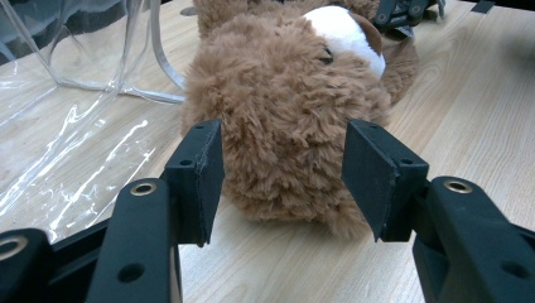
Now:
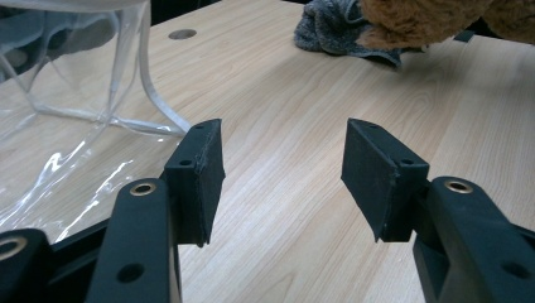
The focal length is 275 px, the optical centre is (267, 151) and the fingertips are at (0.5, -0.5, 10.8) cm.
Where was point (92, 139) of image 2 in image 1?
[108, 109]
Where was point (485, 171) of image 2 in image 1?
[492, 138]
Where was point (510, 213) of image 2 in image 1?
[513, 178]
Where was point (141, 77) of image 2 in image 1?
[155, 51]
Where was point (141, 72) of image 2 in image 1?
[155, 47]
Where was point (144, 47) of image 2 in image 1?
[155, 22]
